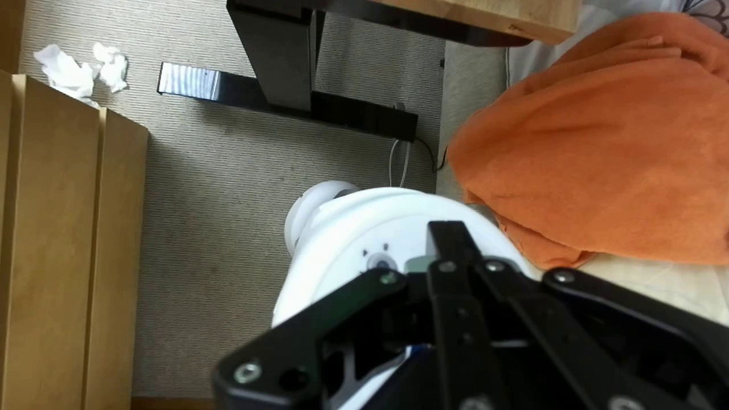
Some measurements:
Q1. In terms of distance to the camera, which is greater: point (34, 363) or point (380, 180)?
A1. Point (380, 180)

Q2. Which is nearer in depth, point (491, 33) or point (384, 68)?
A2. Point (491, 33)

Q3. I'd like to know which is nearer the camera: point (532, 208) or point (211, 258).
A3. Point (532, 208)

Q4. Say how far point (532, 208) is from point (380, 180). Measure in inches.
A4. About 25.4 in

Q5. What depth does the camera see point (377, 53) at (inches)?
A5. About 43.7 in

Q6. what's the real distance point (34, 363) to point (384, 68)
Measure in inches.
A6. About 37.3 in

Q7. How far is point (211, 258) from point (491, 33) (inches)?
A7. About 36.1 in

